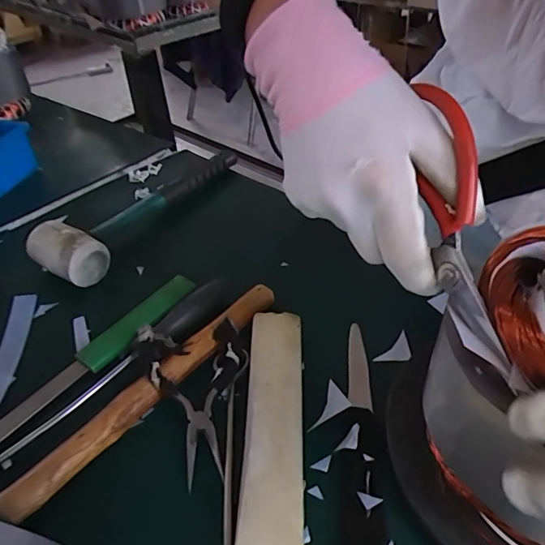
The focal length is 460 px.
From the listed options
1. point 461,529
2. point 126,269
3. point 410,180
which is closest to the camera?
point 410,180

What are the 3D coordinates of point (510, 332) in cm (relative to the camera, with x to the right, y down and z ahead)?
(10.7, 2.7, 20.7)

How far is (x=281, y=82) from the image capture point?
0.789 ft

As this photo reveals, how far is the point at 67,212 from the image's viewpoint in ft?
1.714

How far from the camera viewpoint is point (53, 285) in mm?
438

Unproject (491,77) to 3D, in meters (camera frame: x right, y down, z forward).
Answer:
(0.153, -0.136, 0.322)

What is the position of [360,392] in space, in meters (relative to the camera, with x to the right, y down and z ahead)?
(0.065, 0.089, 0.342)

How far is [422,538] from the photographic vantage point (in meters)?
0.265

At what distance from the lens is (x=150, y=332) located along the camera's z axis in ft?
1.161

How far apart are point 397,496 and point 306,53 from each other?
25.7 cm

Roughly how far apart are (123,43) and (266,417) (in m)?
0.853

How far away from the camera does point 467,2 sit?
1.043ft

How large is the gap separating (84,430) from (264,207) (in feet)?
1.269

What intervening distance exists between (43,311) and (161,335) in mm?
133

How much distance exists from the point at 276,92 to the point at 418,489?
0.816 ft

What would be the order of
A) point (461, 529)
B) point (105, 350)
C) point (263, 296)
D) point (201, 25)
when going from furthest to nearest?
point (201, 25) > point (263, 296) > point (105, 350) > point (461, 529)

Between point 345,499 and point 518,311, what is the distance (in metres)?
0.158

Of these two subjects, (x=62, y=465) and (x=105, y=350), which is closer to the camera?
(x=62, y=465)

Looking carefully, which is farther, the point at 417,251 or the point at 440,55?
the point at 440,55

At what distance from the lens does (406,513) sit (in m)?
0.273

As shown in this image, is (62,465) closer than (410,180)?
No

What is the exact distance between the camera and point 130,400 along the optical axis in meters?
0.325

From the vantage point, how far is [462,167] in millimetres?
222
